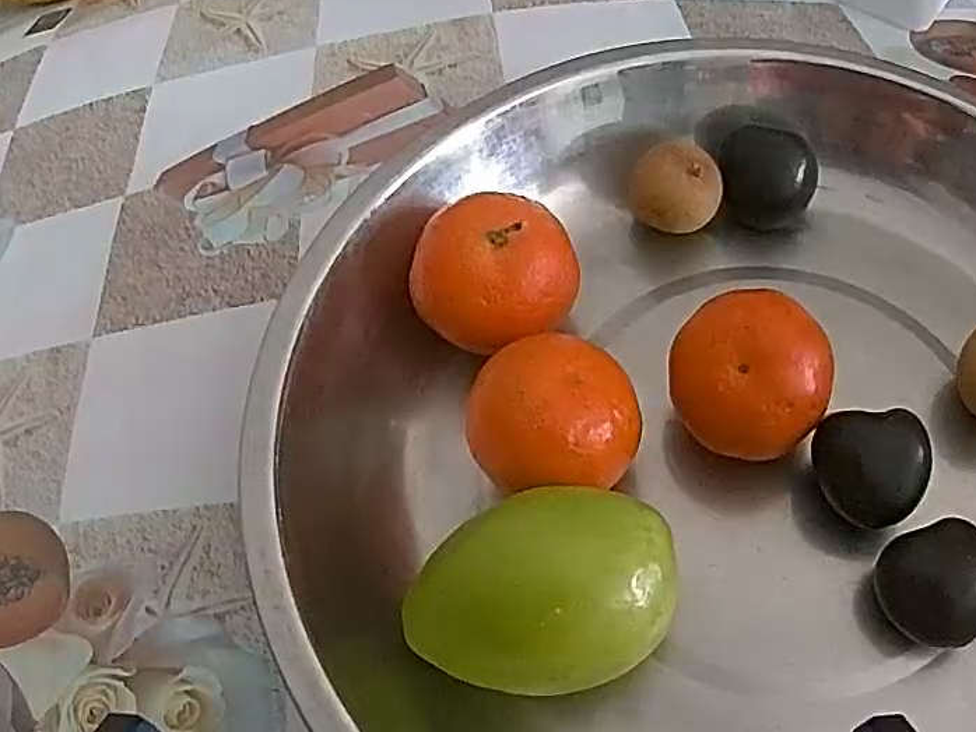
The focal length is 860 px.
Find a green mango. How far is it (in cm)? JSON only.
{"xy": [554, 594], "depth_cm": 15.1}
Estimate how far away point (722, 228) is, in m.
0.222
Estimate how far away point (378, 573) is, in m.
0.179
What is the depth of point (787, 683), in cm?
16.9
